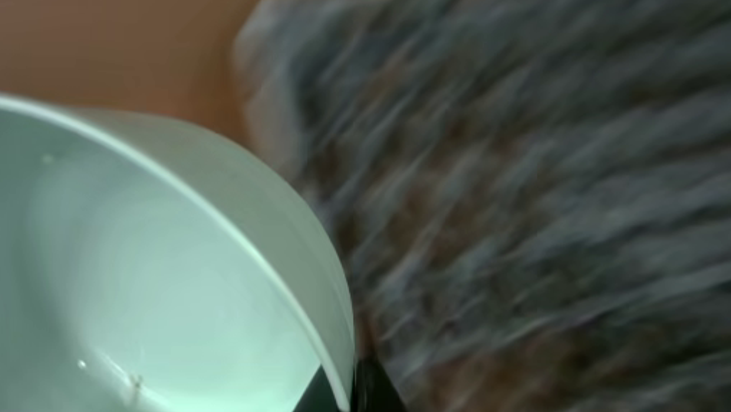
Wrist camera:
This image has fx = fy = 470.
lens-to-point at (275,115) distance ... 14.8 inches
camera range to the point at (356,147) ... 14.0 inches
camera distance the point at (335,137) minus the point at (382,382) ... 11.0 inches
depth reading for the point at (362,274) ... 13.2 inches
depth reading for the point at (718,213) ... 13.1 inches
